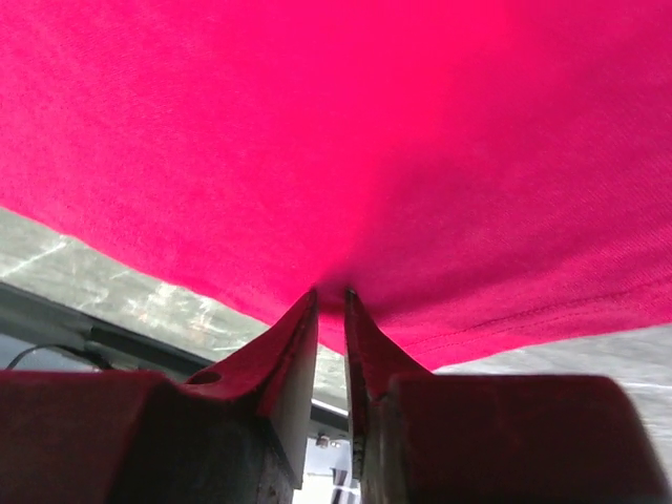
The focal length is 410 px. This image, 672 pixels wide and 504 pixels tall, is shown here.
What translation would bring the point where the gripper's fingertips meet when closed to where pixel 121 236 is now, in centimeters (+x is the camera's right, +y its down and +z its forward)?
(-7.7, -2.3, 0.2)

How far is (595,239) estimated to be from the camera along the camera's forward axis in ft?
0.335

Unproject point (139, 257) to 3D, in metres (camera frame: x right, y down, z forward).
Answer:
(-0.080, 0.003, 0.160)

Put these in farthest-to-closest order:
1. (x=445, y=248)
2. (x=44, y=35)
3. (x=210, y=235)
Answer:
(x=210, y=235)
(x=445, y=248)
(x=44, y=35)

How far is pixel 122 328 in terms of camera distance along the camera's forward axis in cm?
24.1

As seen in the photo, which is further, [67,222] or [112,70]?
[67,222]

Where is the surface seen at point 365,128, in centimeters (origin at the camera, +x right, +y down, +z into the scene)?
(0.5, -2.7, 9.2)

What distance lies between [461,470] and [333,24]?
7.1 cm

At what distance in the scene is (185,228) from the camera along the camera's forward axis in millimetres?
142

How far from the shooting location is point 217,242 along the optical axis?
14.4 cm

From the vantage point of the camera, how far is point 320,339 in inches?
7.35

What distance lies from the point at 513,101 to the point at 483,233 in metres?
0.040

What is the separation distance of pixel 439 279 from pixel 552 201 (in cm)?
4.4

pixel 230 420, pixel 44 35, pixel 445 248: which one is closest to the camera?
pixel 230 420

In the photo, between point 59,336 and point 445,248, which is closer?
point 445,248

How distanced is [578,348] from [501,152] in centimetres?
9.4

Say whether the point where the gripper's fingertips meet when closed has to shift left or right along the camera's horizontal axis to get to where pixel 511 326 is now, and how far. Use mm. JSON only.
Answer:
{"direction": "right", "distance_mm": 64}

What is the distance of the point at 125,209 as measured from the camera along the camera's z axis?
139 millimetres

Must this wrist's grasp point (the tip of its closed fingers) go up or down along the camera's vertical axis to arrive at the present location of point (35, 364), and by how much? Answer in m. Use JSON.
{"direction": "down", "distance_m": 0.080}

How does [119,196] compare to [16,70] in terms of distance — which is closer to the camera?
[16,70]

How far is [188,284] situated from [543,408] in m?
0.160

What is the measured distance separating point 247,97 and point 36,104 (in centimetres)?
6.1

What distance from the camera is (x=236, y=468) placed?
2.24 inches

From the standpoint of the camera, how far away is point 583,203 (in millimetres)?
95

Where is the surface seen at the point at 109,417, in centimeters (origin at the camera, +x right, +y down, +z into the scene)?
(-1.8, 1.3, 3.2)

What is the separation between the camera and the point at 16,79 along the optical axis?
3.92 inches

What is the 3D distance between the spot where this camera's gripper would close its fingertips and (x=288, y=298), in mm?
22
